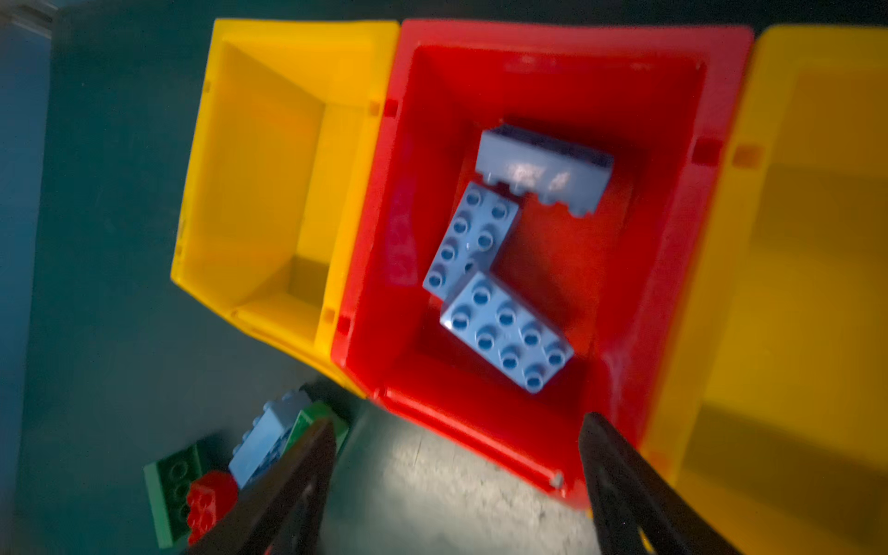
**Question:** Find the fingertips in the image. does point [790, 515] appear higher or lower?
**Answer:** lower

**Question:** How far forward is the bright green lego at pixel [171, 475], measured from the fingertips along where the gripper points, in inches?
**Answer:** approx. 4.0 in

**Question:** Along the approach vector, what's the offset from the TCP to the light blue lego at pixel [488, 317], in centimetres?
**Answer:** approx. 6.1 cm

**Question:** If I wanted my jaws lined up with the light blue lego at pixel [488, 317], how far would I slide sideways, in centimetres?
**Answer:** right 2.3 cm

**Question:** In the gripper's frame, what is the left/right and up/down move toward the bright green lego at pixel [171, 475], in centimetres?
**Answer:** left 23.1 cm; down 18.6 cm

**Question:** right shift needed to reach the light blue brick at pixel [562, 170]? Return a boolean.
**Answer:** true

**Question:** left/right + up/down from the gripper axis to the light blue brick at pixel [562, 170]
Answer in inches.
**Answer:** right 2.2 in; up 2.2 in

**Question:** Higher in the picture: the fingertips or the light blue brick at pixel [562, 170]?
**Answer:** the light blue brick at pixel [562, 170]

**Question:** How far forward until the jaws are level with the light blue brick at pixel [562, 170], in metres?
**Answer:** approx. 0.085 m

